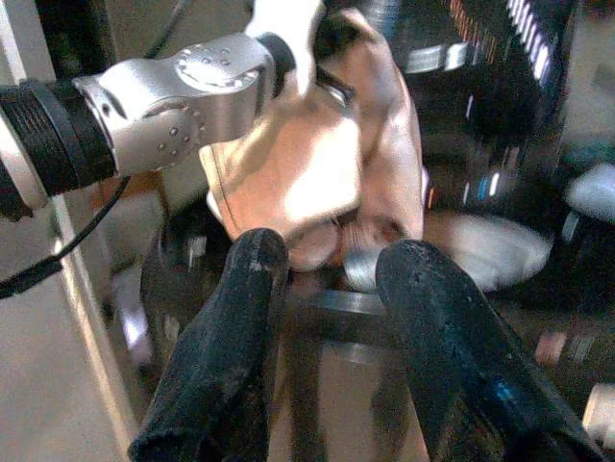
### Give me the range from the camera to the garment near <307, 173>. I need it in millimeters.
327 mm.

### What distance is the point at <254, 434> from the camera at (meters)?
0.061 m.

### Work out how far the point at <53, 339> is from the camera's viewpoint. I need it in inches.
16.2 in.

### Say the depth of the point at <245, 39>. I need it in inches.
9.7 in.

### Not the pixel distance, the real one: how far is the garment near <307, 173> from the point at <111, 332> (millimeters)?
322 mm.

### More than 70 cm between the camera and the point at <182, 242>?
Nope.

